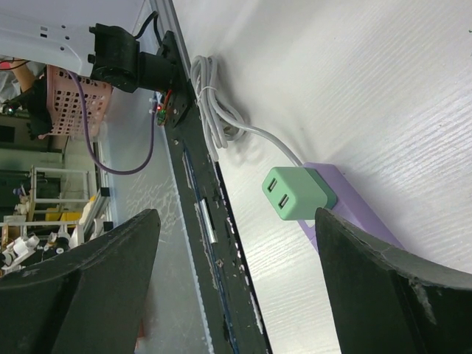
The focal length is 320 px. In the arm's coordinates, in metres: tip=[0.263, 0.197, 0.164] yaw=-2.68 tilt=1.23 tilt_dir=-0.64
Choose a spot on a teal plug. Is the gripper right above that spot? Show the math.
Teal plug: pixel (298, 192)
Where the gripper would land: (399, 213)
Gap right in the picture ≈ -0.039 m
Gap up in the picture ≈ 0.016 m
Picture right, in the arm's axes = (cos(yaw), sin(yaw)) = (cos(-2.68), sin(-2.68)) = (-0.895, -0.445)
Picture up, in the arm's axes = (-sin(yaw), cos(yaw)) = (0.445, -0.895)
Move = gap right × picture right + gap up × picture up = -0.039 × (-0.895, -0.445) + 0.016 × (0.445, -0.895) = (0.042, 0.003) m
Target = tip + move = (0.263, 0.197) + (0.042, 0.003) = (0.305, 0.200) m
Distance to move = √(0.042² + 0.003²) = 0.042 m
Lined up (within 0.02 m)? 0.042 ≥ 0.02, so no
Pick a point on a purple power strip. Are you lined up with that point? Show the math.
Purple power strip: pixel (352, 208)
Where the gripper would land: (399, 213)
Gap right in the picture ≈ -0.025 m
Gap up in the picture ≈ 0.004 m
Picture right, in the arm's axes = (cos(yaw), sin(yaw)) = (cos(-2.68), sin(-2.68)) = (-0.895, -0.445)
Picture up, in the arm's axes = (-sin(yaw), cos(yaw)) = (0.445, -0.895)
Move = gap right × picture right + gap up × picture up = -0.025 × (-0.895, -0.445) + 0.004 × (0.445, -0.895) = (0.024, 0.008) m
Target = tip + move = (0.263, 0.197) + (0.024, 0.008) = (0.287, 0.205) m
Distance to move = √(0.024² + 0.008²) = 0.025 m
Lined up (within 0.02 m)? 0.025 ≥ 0.02, so no
